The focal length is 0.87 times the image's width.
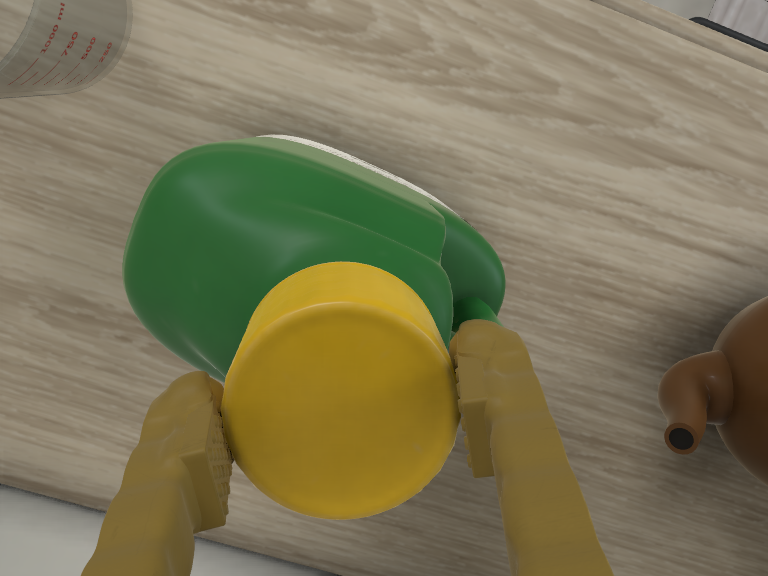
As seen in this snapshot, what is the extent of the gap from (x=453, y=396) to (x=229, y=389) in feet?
0.17

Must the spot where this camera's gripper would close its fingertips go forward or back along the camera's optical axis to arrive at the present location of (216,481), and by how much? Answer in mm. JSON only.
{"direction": "back", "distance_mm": 33}

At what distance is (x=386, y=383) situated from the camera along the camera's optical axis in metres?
0.16

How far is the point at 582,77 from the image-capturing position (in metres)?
0.42

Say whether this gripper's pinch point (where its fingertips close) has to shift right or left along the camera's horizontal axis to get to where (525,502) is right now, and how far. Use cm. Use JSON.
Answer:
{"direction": "right", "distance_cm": 3.1}

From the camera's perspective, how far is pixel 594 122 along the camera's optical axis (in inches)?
16.93

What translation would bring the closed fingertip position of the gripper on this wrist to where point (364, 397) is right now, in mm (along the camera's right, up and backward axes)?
(6, 2, 14)

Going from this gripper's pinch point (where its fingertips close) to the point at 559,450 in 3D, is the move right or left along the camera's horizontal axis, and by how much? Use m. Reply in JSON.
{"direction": "right", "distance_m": 0.040}

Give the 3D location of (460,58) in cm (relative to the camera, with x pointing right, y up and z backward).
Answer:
(4.7, 14.2, -41.6)

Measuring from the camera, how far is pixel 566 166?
43.6 centimetres

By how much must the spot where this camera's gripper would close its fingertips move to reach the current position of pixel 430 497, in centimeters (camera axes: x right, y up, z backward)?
(4.4, -12.5, -31.6)

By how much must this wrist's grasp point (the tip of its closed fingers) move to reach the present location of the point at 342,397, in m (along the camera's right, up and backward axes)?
(0.001, 0.002, 0.015)

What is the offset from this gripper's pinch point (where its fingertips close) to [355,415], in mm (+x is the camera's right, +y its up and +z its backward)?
(4, -3, 13)

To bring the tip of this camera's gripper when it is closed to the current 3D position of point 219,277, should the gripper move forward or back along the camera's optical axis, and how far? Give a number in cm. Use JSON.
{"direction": "forward", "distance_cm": 4.1}

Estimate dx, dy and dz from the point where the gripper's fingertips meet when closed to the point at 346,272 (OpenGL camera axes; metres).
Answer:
(0.001, 0.031, -0.005)

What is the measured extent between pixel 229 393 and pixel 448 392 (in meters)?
0.05

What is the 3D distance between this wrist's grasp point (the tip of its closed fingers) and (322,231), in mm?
57

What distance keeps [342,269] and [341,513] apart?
2.44 inches

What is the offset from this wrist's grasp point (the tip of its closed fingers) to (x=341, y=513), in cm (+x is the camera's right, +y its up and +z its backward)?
(0.0, -2.8, 0.8)

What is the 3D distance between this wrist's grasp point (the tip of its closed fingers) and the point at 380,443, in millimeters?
18
